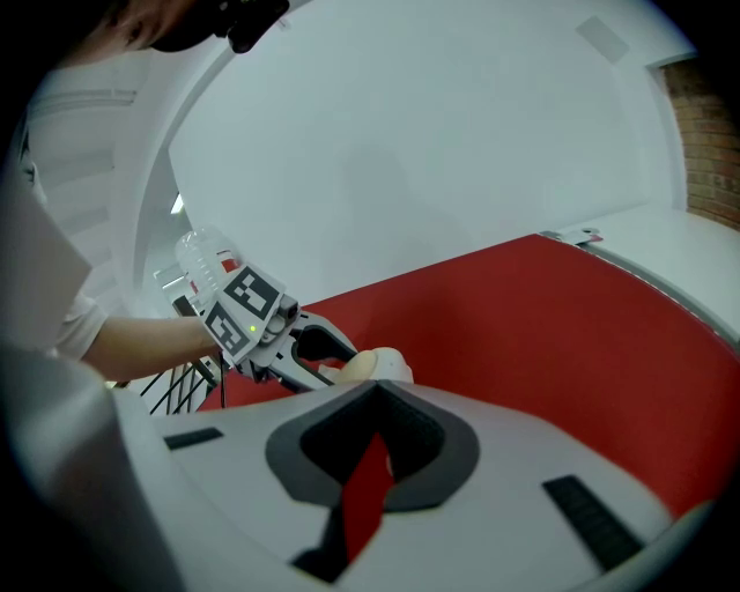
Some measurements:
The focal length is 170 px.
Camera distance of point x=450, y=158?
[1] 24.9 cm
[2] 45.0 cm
2
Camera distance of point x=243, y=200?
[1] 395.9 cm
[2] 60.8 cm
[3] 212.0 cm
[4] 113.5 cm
2
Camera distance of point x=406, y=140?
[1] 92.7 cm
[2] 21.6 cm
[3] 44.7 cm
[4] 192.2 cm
3
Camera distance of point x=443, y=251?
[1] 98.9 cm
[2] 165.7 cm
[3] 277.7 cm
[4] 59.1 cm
4
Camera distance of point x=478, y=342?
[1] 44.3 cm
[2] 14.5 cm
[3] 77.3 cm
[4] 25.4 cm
4
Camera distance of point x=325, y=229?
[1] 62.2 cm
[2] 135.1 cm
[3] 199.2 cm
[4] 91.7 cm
1
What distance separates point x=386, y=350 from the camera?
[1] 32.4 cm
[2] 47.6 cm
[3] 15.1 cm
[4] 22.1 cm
4
